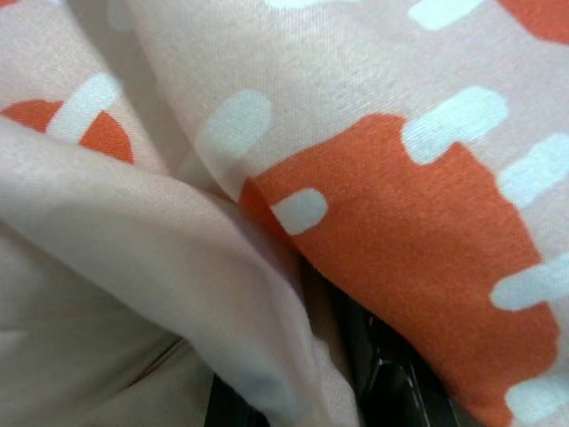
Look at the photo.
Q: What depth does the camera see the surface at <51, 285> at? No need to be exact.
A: 8 centimeters
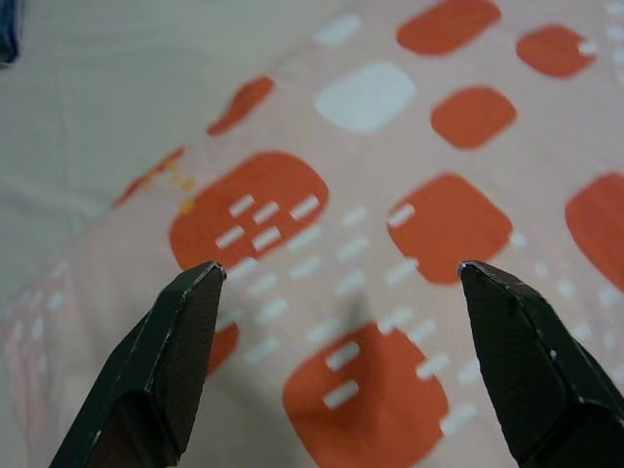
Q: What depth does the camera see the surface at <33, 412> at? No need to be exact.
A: 24 centimeters
